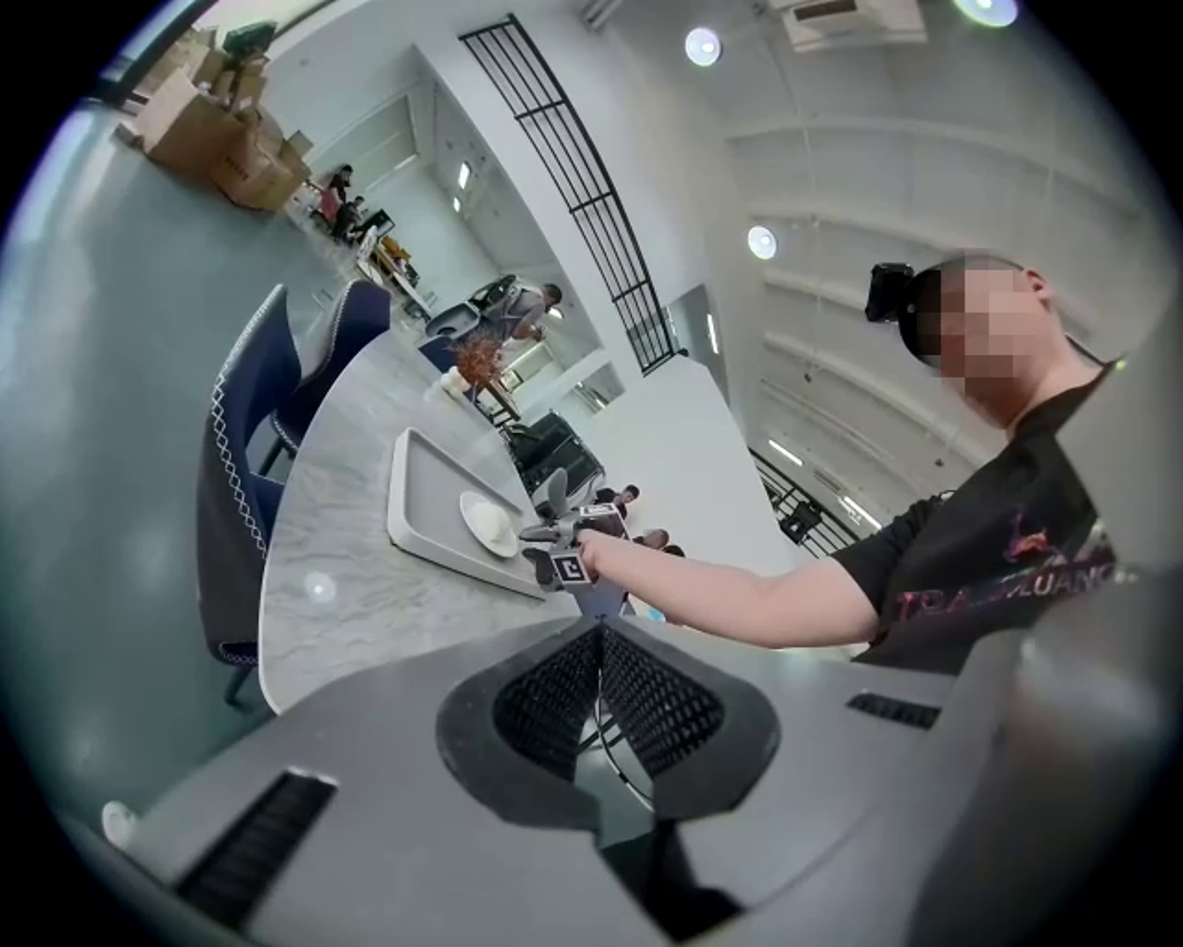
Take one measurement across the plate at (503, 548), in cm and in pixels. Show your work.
Physical span ≈ 15.8 cm
Opposite edges: (460, 495), (516, 551)
Span in pixels = √((516 - 460)² + (551 - 495)²) = 79 px
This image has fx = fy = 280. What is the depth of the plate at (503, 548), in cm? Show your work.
Distance = focal length · physical span / span in pixels = 280 · 15.8 / 79 = 56.0 cm
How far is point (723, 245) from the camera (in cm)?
397.0
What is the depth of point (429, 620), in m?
0.28
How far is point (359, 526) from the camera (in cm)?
26.9
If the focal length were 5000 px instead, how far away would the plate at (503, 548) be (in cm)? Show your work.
Distance = focal length · physical span / span in pixels = 5000 · 15.8 / 79 = 1000.0 cm
